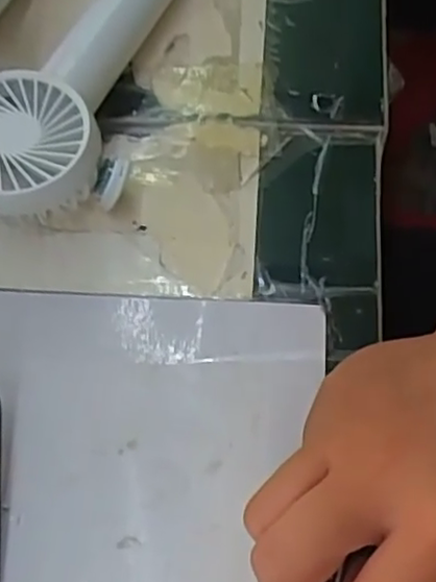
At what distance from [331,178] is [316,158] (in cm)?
1.1

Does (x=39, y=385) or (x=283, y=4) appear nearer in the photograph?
(x=39, y=385)

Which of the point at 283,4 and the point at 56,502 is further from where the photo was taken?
the point at 283,4

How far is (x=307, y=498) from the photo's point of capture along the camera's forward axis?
0.198 metres

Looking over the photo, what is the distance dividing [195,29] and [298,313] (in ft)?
0.456

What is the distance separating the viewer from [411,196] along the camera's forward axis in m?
1.106

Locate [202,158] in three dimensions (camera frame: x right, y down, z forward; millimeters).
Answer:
(-6, -55, 299)

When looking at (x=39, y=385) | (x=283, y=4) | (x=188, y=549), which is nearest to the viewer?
(x=188, y=549)

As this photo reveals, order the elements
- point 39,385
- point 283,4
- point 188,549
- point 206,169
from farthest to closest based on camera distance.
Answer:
point 283,4 > point 206,169 > point 39,385 > point 188,549

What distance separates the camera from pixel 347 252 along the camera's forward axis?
0.283m

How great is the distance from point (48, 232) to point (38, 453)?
0.293ft

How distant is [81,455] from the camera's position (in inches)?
9.94

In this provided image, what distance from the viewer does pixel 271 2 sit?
1.079 ft

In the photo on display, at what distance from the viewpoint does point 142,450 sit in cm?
25.3

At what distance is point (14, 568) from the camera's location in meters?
0.239

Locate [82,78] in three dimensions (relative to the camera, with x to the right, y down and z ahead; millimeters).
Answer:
(-51, -79, 276)

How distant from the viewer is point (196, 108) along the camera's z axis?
306mm

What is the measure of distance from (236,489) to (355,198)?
0.130m

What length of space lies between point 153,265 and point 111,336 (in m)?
0.033

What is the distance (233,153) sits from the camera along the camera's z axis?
0.299m

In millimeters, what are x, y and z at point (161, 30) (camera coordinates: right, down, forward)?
(-24, -112, 318)

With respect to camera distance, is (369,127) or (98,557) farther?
(369,127)
